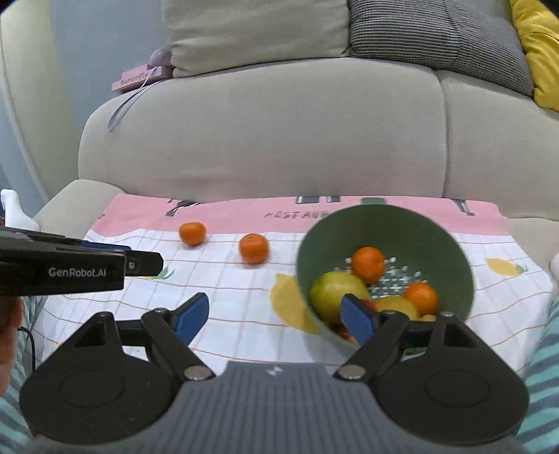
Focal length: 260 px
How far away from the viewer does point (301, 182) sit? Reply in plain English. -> It's about 50.4cm away.
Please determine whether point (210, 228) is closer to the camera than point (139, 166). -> yes
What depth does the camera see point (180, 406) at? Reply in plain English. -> The camera is 4.3cm from point (180, 406).
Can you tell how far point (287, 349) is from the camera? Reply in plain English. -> Close to 26.7cm.
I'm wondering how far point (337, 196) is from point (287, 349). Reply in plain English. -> Somewhere around 32.6cm.
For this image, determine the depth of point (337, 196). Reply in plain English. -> Close to 50.0cm.
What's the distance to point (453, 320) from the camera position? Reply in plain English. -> I'd estimate 7.5cm.
